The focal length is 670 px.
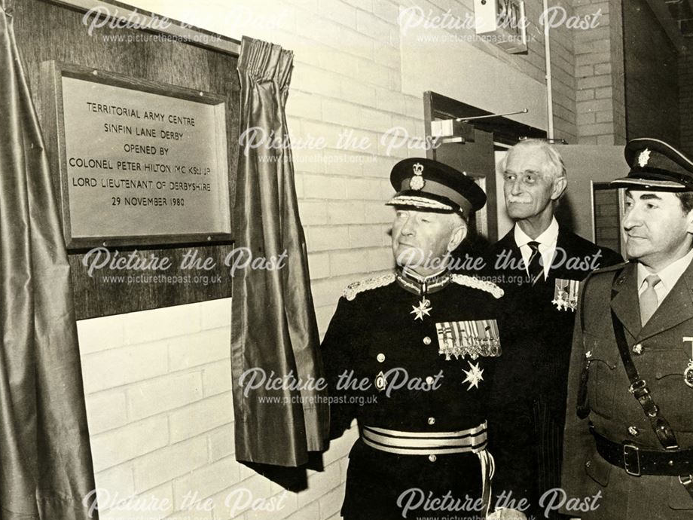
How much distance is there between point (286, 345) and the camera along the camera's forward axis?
2.03m

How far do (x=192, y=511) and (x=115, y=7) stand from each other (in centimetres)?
137

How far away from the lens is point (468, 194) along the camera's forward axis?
237 centimetres

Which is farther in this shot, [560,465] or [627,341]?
[560,465]

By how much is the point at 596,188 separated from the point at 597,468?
273 cm

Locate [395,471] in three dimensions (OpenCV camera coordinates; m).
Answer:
(0.16, 0.70, 2.22)

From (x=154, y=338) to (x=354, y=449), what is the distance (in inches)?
36.1

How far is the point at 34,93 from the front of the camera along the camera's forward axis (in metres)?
1.51

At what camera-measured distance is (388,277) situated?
7.92ft

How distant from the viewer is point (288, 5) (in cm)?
235

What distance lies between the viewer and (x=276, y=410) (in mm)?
1993

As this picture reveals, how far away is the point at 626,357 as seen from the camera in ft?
6.82

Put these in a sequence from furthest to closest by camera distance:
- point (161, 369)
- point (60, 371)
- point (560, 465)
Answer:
1. point (560, 465)
2. point (161, 369)
3. point (60, 371)

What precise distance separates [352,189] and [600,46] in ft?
13.0

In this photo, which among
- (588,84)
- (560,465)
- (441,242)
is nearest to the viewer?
(441,242)

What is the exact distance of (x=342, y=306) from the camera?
7.89 feet

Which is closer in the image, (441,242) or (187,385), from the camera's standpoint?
(187,385)

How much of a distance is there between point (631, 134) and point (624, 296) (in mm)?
4674

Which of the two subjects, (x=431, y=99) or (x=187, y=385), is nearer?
(x=187, y=385)

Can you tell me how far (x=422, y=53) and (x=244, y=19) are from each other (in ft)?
4.28

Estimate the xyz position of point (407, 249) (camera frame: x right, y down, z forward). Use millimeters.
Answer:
(207, -37, 2273)

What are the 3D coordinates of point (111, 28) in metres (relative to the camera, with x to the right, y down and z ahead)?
(-0.58, -0.57, 1.67)

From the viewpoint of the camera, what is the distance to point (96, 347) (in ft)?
5.34
